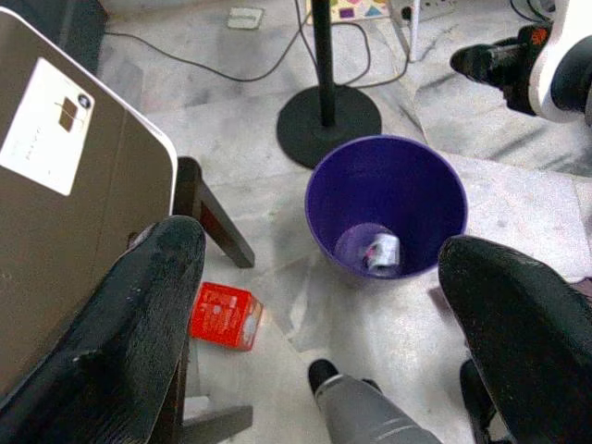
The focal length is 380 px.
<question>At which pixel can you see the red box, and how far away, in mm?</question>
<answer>(226, 316), 731 mm</answer>
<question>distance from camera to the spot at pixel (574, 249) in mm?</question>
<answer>853</answer>
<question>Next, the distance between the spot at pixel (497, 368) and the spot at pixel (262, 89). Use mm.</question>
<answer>1102</answer>
